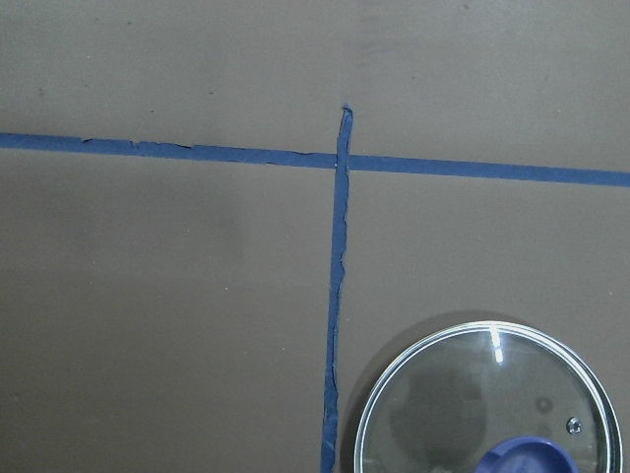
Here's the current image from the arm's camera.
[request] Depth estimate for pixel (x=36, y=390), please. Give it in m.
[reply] I'd say 0.287 metres.
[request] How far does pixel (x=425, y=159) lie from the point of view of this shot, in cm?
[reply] Its depth is about 30.6 centimetres.
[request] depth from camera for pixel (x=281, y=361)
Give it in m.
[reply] Roughly 0.295 metres from the viewpoint.
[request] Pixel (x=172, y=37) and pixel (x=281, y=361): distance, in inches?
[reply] ~8.8 inches
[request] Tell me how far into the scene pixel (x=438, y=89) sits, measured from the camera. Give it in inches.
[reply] Its depth is about 12.1 inches.
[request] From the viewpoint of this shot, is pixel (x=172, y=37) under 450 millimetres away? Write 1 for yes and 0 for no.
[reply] 1
